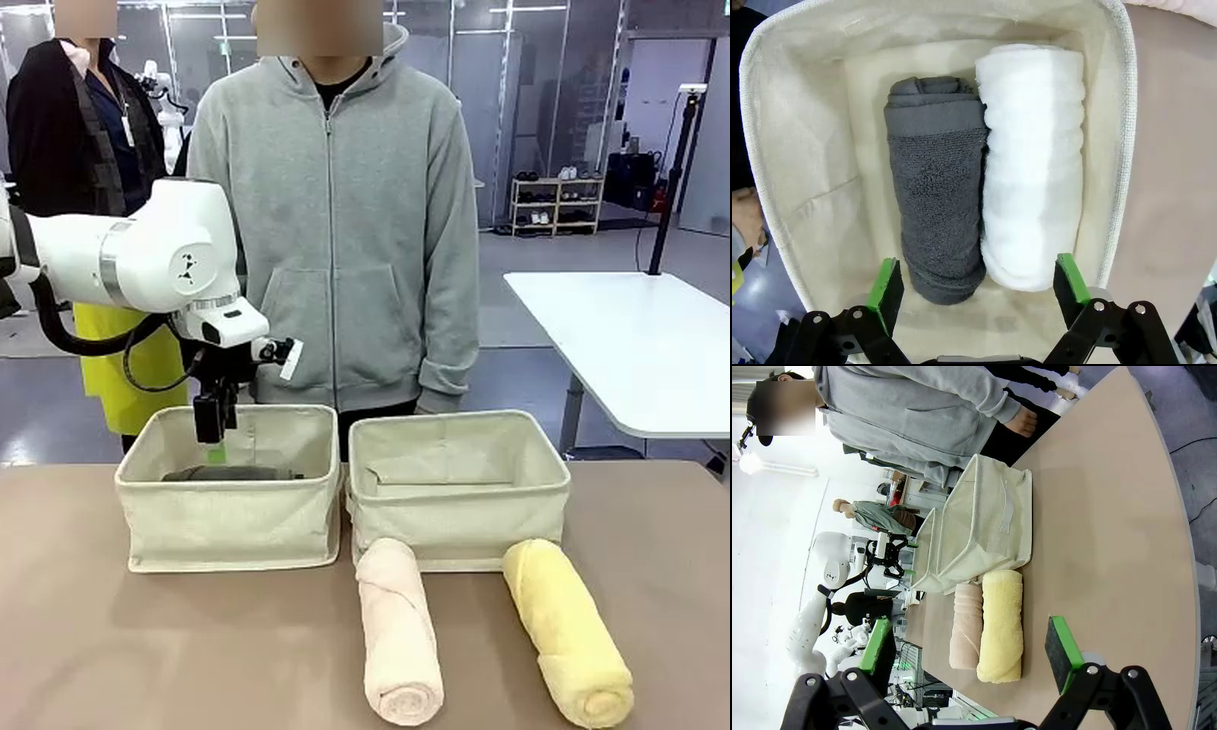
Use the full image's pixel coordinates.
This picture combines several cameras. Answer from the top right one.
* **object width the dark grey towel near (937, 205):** 7 cm
